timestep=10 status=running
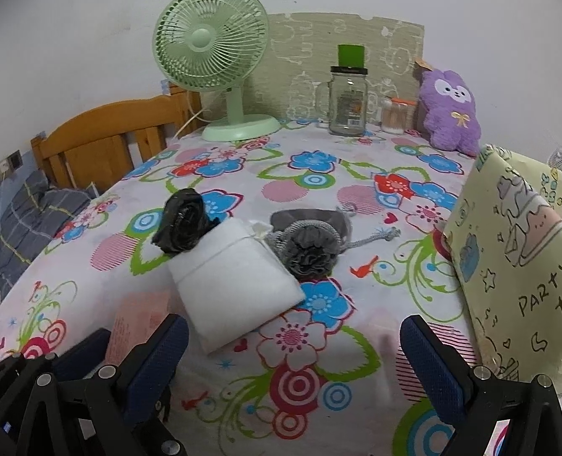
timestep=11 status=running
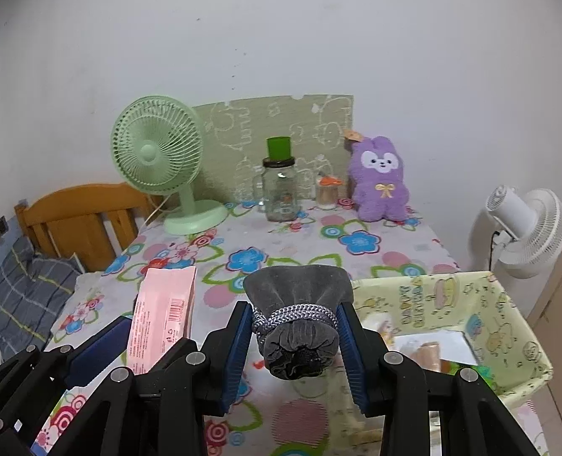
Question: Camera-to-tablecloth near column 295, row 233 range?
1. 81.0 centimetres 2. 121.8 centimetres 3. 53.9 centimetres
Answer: 3

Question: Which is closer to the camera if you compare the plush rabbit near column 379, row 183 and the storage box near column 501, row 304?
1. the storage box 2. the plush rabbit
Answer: 1

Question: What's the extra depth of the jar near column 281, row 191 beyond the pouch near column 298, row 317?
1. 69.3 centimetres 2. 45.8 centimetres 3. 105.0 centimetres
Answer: 2

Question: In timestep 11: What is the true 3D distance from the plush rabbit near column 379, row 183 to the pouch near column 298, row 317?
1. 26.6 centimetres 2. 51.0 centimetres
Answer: 2

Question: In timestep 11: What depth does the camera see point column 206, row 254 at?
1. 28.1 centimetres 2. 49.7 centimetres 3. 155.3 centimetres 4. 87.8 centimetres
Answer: 2

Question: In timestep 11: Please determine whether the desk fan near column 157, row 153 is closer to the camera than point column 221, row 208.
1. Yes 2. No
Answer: 1

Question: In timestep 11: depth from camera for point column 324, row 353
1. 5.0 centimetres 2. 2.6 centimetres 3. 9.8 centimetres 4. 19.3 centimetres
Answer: 3

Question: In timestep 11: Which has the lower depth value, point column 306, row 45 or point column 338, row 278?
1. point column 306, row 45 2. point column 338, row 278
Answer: 2

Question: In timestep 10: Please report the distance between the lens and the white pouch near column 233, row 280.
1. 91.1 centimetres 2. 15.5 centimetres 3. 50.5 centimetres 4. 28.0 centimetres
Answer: 2

